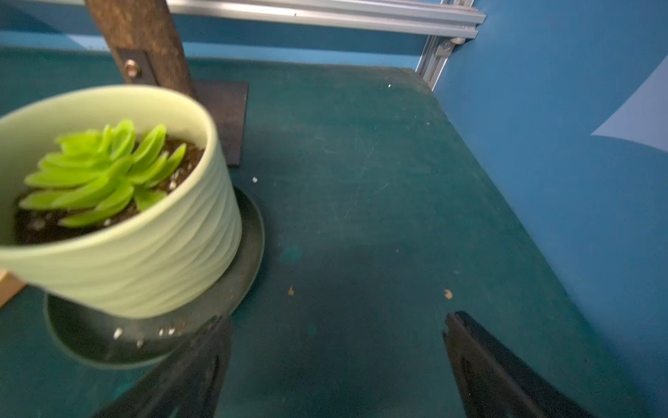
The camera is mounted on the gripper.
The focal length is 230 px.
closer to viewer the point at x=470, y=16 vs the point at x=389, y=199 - the point at x=389, y=199
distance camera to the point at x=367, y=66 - 424 millimeters
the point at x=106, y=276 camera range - 104 millimeters
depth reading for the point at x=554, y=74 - 249 millimeters
